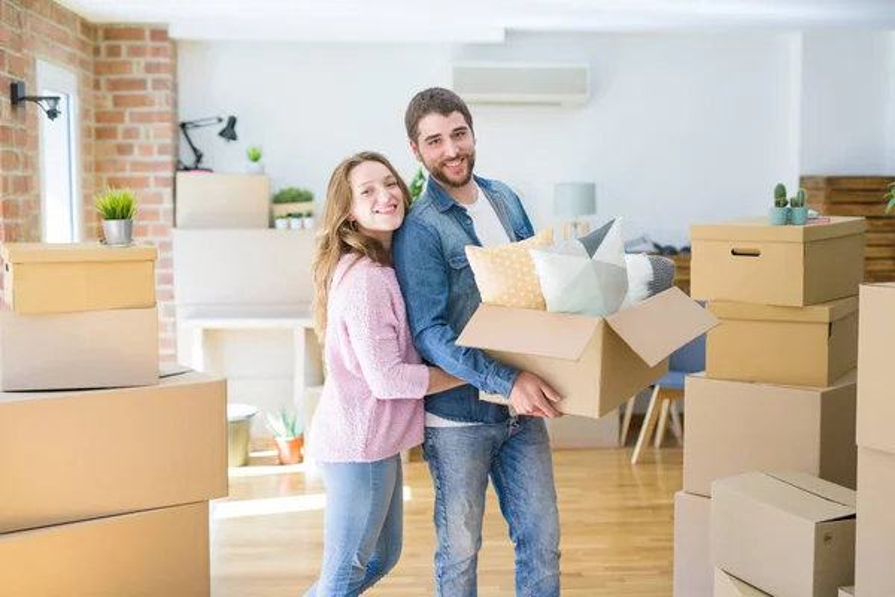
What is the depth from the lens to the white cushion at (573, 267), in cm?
214.3
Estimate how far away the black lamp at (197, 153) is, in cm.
587.9
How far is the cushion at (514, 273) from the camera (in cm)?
220.1
